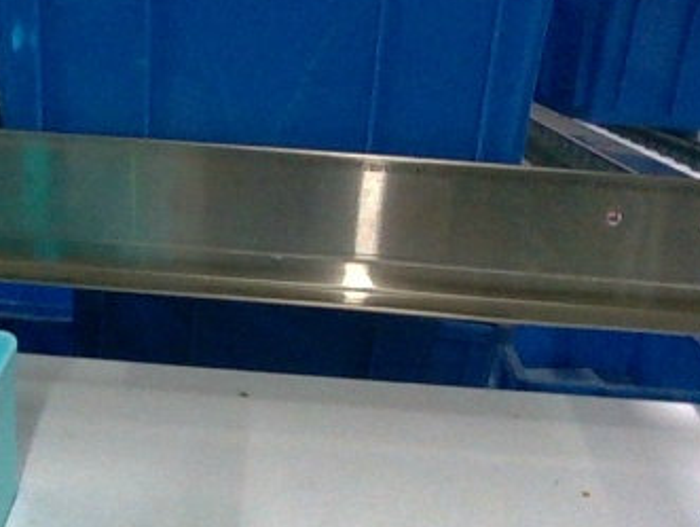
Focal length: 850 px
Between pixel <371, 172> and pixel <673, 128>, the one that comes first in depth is pixel <371, 172>.
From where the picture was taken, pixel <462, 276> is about fifty-six centimetres away.
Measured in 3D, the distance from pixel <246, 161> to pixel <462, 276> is sixteen centimetres.
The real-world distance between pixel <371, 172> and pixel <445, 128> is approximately six centimetres.
